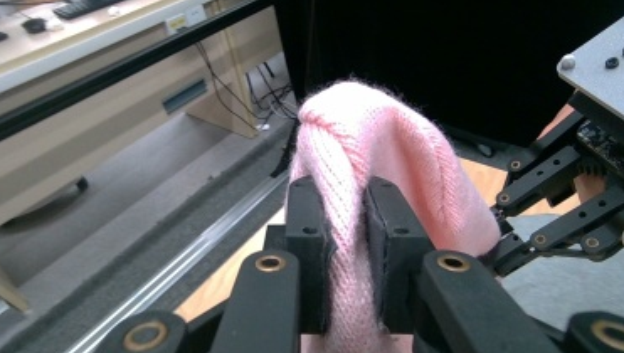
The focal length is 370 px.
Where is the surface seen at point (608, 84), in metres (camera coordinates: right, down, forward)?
(0.125, -0.039, 0.157)

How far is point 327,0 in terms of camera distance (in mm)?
1402

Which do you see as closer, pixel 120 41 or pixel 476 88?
pixel 120 41

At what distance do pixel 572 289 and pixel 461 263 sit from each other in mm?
492

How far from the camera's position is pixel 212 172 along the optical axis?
1668 mm

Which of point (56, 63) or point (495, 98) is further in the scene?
point (495, 98)

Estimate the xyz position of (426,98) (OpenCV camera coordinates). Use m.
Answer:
(0.483, -0.330, 1.561)

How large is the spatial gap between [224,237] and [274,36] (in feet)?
3.284

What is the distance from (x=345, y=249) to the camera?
9.0 centimetres

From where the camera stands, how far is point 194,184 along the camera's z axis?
5.321ft

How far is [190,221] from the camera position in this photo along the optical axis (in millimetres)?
1453

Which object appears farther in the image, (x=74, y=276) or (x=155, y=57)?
(x=74, y=276)

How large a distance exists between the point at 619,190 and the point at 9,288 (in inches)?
63.06

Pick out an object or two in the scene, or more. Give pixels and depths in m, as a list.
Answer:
- knit [401,152]: 0.137 m

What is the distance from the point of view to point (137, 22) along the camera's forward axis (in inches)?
46.70

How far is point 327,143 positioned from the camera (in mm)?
111

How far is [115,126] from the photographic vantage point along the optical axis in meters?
1.289

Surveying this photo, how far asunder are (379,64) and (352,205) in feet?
5.280
